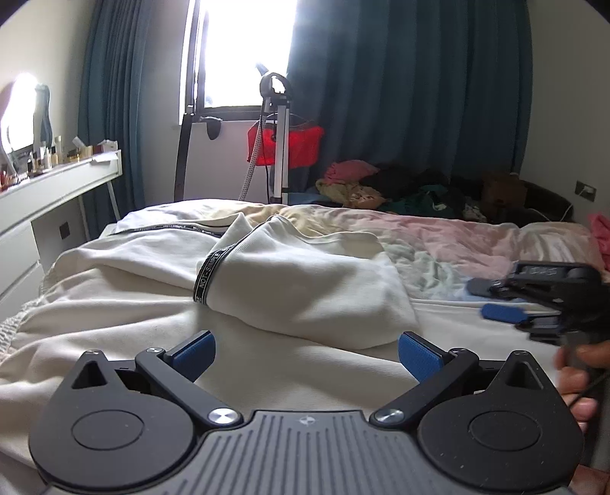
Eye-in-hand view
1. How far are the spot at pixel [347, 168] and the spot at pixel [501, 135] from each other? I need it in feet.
4.0
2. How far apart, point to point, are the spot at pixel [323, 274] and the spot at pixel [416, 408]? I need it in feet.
0.9
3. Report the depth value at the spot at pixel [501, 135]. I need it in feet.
4.9
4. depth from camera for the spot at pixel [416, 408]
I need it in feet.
0.2
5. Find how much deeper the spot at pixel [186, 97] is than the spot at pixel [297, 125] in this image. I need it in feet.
0.8
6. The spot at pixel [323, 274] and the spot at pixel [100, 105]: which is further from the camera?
spot at pixel [100, 105]
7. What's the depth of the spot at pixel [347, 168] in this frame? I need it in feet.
4.7
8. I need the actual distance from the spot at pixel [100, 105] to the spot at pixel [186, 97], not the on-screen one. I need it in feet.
1.9
